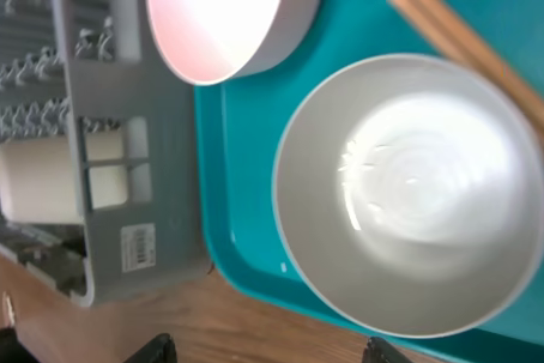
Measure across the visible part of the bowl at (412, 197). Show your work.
True size ~ 12.1 cm
Opposite edges: (412, 55), (412, 337)
Size in pixels = 337 - 55 = 282 px
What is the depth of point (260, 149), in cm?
27.2
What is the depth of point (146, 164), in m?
0.277
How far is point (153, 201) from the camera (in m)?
0.283
